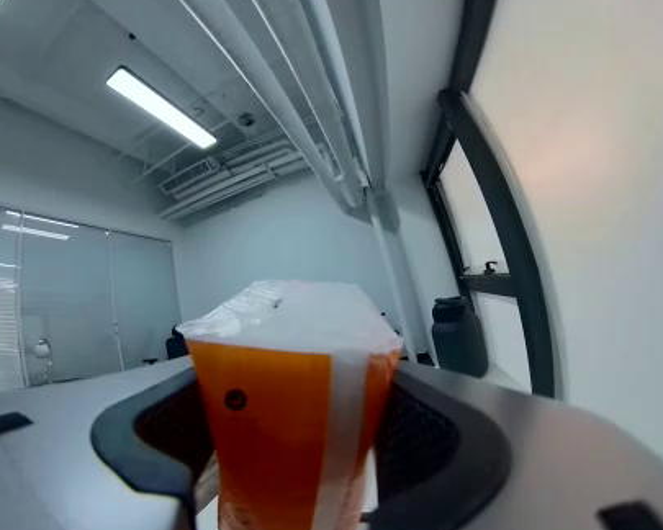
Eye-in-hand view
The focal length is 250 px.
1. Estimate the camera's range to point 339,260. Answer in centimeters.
315.4 cm
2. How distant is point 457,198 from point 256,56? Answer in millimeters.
1412 mm
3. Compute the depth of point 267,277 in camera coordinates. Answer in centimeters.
331.0 cm
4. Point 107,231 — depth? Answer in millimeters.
2386 mm
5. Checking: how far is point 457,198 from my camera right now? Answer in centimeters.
151.2 cm
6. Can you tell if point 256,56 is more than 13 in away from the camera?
yes
